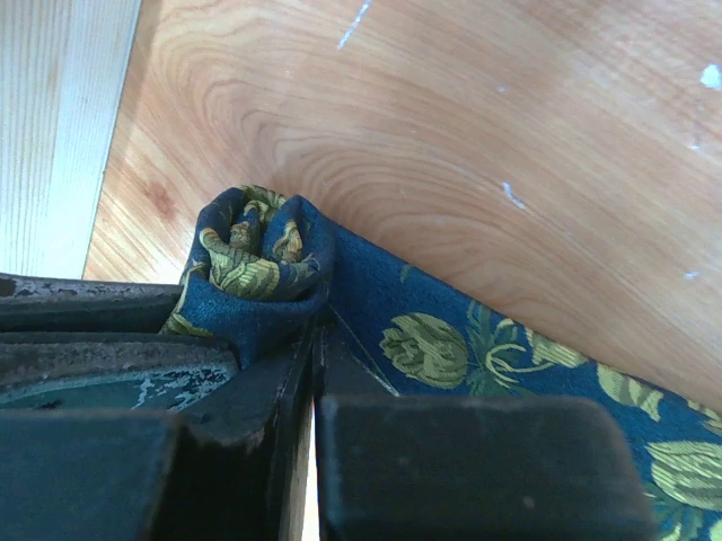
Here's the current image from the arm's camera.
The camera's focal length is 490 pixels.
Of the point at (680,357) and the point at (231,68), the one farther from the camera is the point at (231,68).
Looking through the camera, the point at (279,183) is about 5.7 inches away.
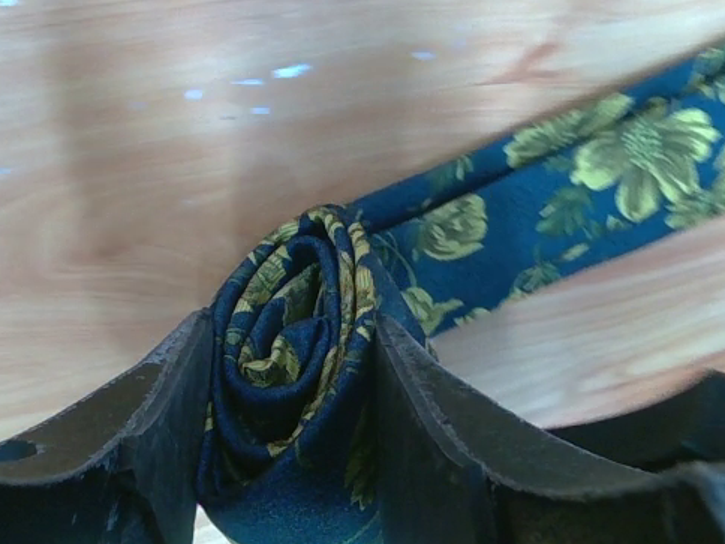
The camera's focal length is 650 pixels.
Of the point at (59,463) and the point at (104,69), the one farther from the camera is the point at (104,69).
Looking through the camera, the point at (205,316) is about 5.4 inches away.
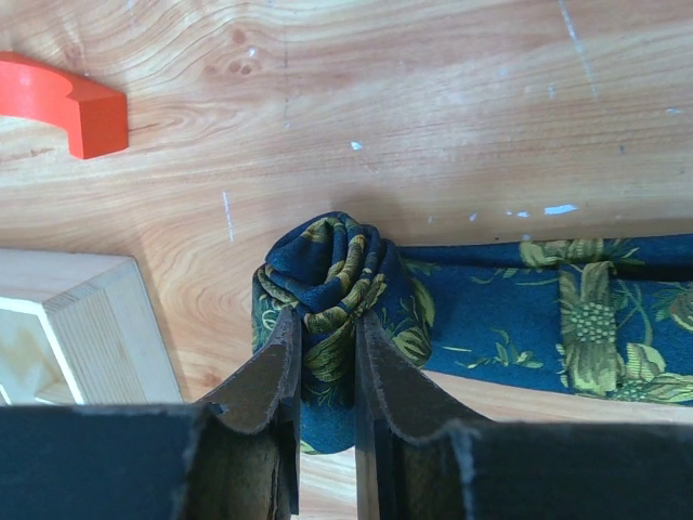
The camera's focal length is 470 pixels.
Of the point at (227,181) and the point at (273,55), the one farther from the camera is the point at (227,181).
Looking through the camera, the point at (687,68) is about 4.7 inches away.
